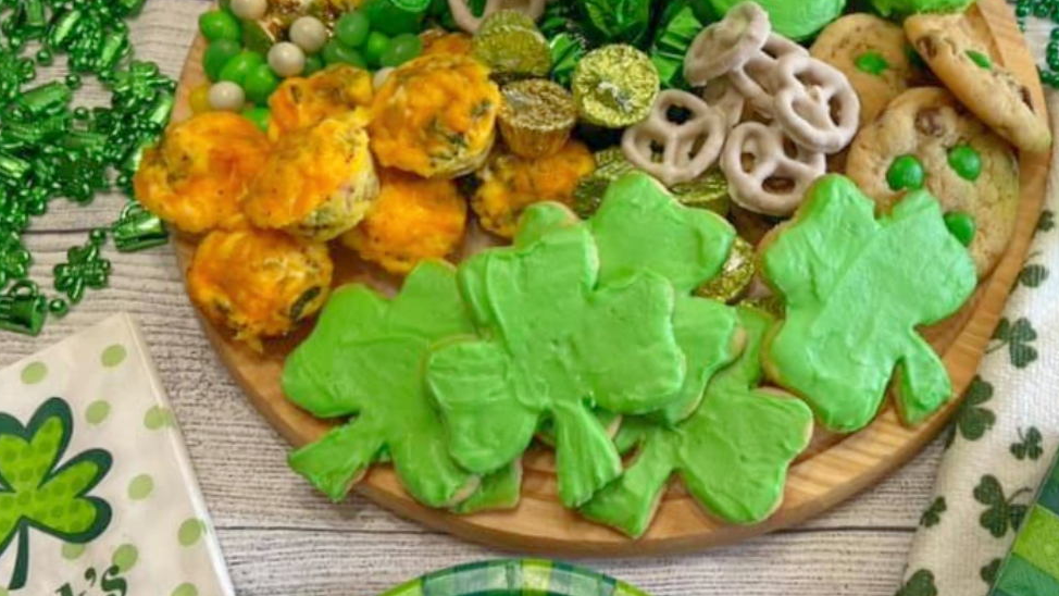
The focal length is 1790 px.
[request] Find the true width of the chocolate chip cookie at 943,169. (in centimeters)
[reply] 6.3
